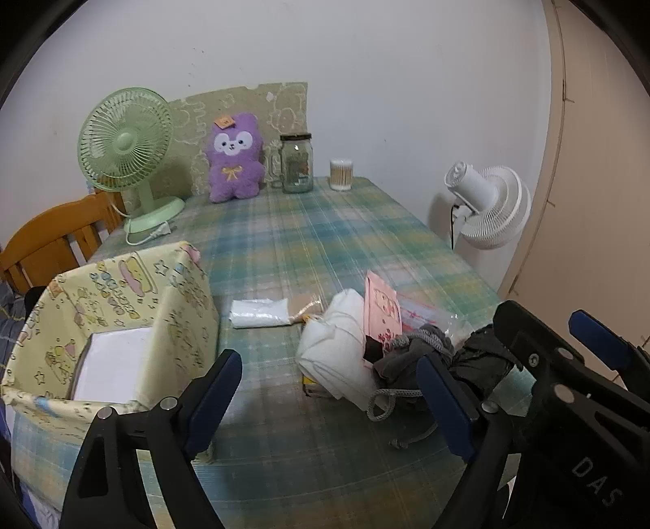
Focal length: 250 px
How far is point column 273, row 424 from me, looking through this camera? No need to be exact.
17 centimetres

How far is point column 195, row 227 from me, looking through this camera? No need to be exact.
43 centimetres

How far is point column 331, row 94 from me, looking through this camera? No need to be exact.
51 centimetres

